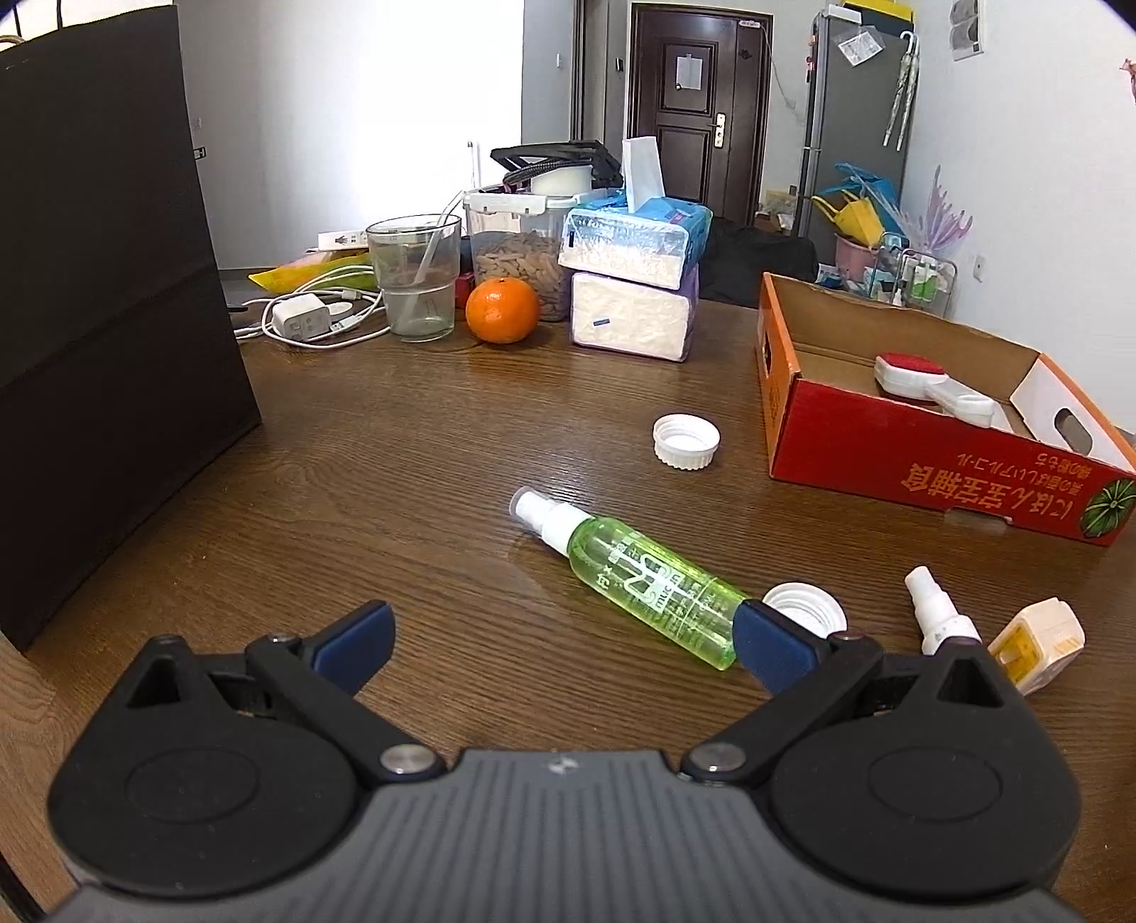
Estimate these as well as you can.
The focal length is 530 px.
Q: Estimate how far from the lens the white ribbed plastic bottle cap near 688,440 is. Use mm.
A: 323 mm
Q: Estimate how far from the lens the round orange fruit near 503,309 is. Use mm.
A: 429 mm
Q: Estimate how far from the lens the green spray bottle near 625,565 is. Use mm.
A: 217 mm
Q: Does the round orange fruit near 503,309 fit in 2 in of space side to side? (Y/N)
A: N
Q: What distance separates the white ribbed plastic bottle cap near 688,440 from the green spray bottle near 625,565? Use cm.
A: 13.1 cm
